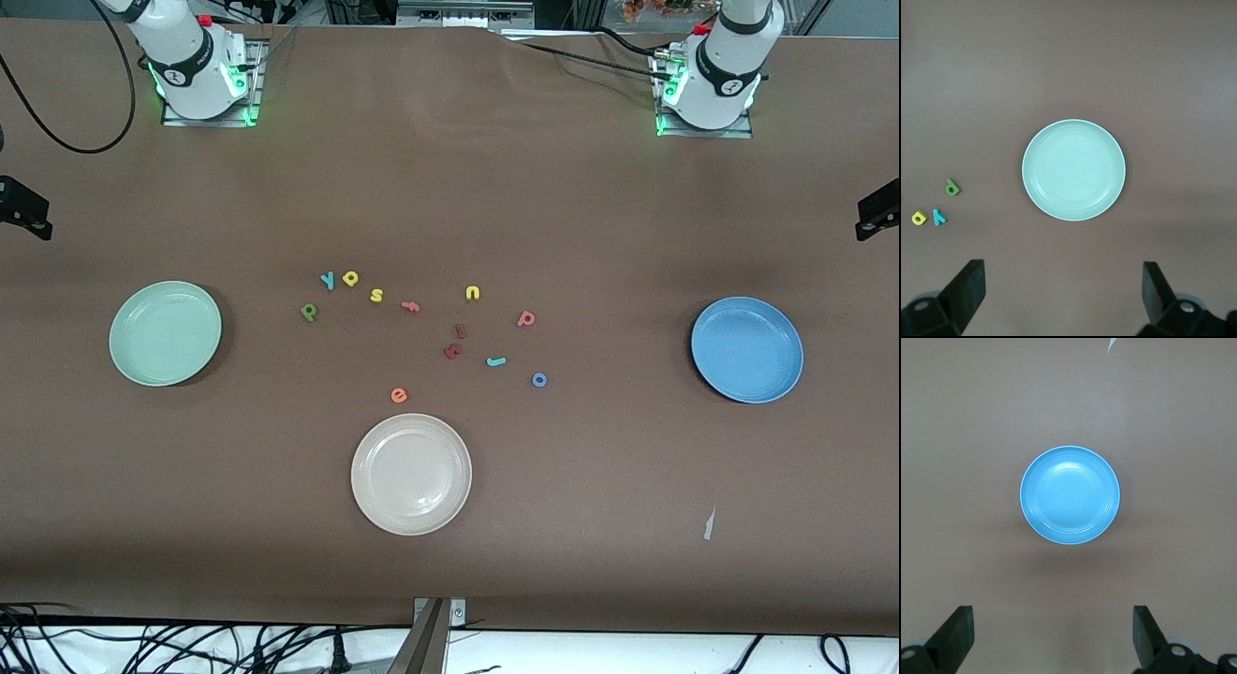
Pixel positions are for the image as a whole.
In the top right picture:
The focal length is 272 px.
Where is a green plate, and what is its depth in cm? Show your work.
Location: (1074, 169)
Edges: (1021, 170), (1126, 170)
Size in pixels = 1126 - 1021 = 105 px
Physical size ~ 20.0 cm
Distance from the camera = focal length * physical size / size in pixels = 272 * 20.0 / 105 = 51.8 cm
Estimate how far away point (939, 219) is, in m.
0.554
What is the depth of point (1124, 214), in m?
0.556
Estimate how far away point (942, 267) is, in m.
0.580
